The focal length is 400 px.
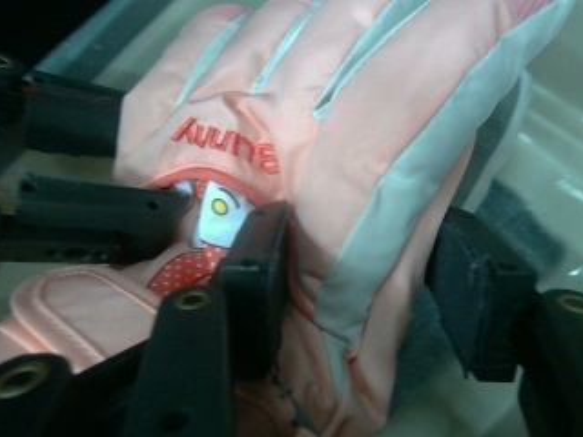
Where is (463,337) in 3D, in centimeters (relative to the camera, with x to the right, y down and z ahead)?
(3.3, 2.3, 7.4)

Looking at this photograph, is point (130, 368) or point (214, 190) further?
point (214, 190)

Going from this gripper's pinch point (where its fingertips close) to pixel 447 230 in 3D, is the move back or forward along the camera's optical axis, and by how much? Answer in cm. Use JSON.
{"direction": "back", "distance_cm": 2.8}

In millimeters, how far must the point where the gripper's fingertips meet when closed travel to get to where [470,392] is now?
87

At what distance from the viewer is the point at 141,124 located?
10.6cm

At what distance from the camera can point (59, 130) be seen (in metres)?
0.127

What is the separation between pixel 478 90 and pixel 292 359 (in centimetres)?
6.3

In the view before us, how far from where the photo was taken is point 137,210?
0.292 ft

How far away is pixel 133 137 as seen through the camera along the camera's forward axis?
4.20 inches

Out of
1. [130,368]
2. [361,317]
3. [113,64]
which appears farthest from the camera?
[113,64]

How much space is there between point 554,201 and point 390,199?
0.396 feet

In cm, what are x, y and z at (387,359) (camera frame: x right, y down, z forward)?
(2.1, 3.1, 8.5)

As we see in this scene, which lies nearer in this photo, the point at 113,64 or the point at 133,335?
the point at 133,335

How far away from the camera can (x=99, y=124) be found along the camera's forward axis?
0.130 meters

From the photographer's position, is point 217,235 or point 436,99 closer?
point 436,99

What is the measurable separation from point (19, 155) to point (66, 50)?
0.141ft

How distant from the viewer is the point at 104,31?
0.143m

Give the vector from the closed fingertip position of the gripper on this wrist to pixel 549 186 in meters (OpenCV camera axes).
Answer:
(0.089, -0.020, 0.044)

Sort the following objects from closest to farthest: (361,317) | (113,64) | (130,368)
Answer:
(130,368) → (361,317) → (113,64)

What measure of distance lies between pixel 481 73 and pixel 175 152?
0.067m

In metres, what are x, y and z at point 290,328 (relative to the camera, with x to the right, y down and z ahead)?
(0.000, 0.023, 0.085)

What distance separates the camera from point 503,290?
66mm

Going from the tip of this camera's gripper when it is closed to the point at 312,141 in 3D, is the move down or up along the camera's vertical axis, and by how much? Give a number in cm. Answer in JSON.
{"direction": "up", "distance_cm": 2.3}

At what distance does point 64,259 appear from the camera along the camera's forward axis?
0.093 meters

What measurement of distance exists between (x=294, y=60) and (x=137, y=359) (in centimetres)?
6.7

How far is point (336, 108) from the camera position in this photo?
0.078 metres
